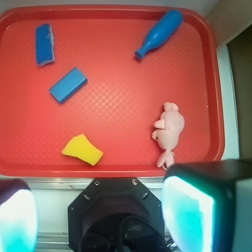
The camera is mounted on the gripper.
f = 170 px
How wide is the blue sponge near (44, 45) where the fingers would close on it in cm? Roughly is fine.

The blue sponge near (44, 45) is approximately 3 cm in width.

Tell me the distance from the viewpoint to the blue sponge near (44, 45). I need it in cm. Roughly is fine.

From the lens, the blue sponge near (44, 45) is about 29 cm away.

